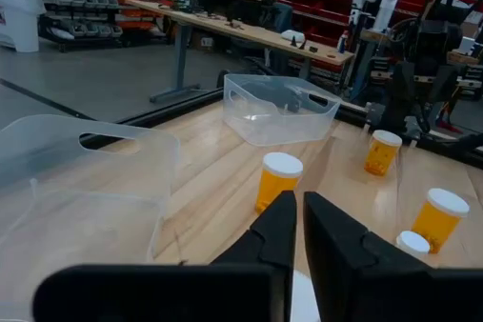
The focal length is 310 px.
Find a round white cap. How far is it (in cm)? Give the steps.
Position in the image: (388, 137)
Edges: (375, 131), (400, 144)
Apparent size = √((400 − 375)² + (144 − 131)²) = 28 px
True size ≈ 4.5 cm
Distance from the camera = focal length × true size ÷ apparent size = 310 × 4.5 ÷ 28 = 49.8 cm
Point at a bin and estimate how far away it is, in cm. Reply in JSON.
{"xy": [15, 4], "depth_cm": 278.8}
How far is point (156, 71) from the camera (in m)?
3.42
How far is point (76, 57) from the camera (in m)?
3.25
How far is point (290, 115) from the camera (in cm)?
52.0
